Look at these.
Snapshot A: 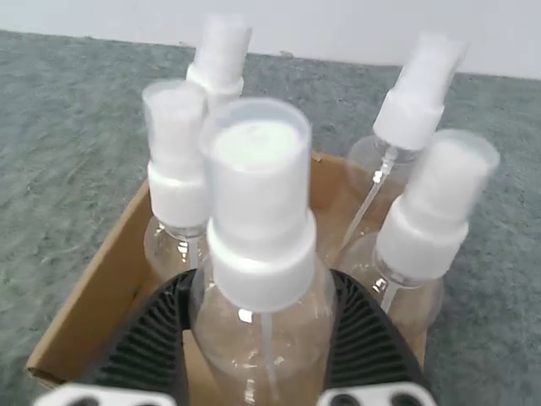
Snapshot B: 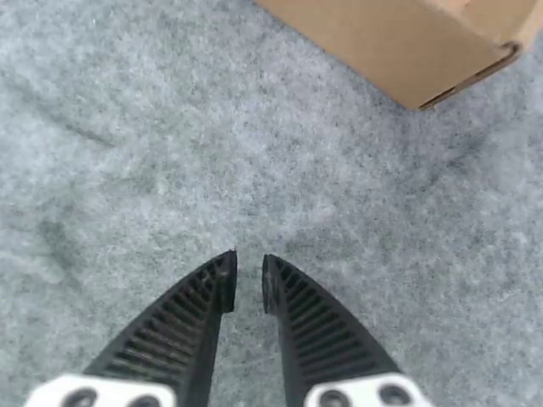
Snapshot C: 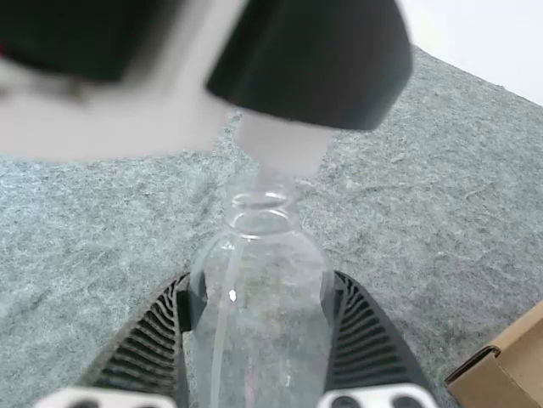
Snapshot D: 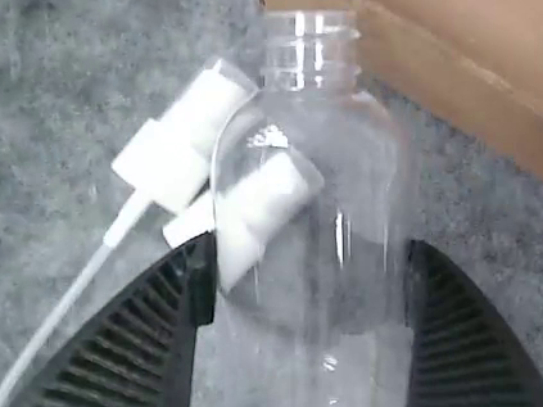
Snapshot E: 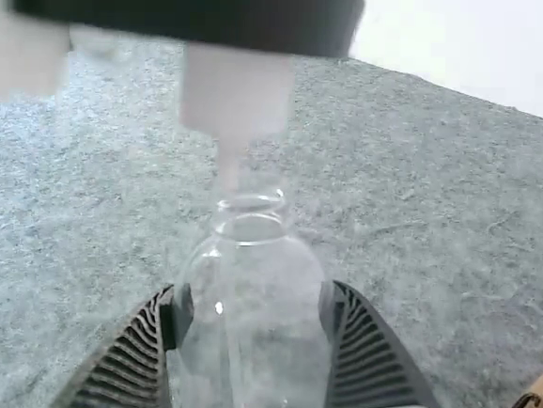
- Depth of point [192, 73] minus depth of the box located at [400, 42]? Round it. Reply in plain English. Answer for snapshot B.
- Compared with the box located at [400, 42], point [192, 73] is farther from the lens by 2 centimetres.
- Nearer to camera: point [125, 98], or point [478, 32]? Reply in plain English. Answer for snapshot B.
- From the camera's viewpoint, the closer of point [125, 98] and point [478, 32] is point [478, 32].
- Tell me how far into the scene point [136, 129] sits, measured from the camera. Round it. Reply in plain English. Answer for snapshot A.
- Point [136, 129] has a depth from the camera of 31 centimetres.
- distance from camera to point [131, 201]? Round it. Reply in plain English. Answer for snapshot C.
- Point [131, 201] appears at a camera distance of 25 centimetres.
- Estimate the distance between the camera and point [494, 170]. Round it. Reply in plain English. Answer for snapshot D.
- Point [494, 170] has a depth from the camera of 16 centimetres.
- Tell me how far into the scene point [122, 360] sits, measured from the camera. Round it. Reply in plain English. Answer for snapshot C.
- The distance from the camera to point [122, 360] comes out to 9 centimetres.
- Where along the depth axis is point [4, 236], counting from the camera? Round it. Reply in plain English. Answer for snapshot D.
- In camera coordinates, point [4, 236] has a depth of 17 centimetres.
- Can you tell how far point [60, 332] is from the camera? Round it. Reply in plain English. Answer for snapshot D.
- The camera sees point [60, 332] at a depth of 17 centimetres.
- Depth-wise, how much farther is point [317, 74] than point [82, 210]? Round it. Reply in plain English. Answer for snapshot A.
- Point [317, 74] sits deeper in the scene than point [82, 210], by 9 centimetres.
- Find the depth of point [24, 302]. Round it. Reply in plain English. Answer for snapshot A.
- From where the picture was taken, point [24, 302] is about 22 centimetres away.
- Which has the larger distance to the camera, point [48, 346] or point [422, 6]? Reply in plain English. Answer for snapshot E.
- When point [48, 346] and point [422, 6] are compared by camera distance, the farther is point [422, 6].
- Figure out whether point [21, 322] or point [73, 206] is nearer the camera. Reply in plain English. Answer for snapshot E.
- Between point [73, 206] and point [21, 322], the lens is nearest to point [21, 322].
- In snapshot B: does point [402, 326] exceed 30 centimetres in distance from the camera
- no
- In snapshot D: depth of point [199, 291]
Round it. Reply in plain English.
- From where the picture was taken, point [199, 291] is about 12 centimetres away.
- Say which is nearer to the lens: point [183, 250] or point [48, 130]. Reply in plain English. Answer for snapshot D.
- Looking at point [183, 250] and point [48, 130], what sits nearer the lens is point [183, 250].
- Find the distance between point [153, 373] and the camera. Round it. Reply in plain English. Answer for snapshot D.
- Relative to the camera, point [153, 373] sits at a depth of 10 centimetres.
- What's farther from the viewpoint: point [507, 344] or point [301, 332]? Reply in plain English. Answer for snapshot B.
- In terms of distance to the camera, between point [507, 344] and point [301, 332] the larger belongs to point [507, 344].
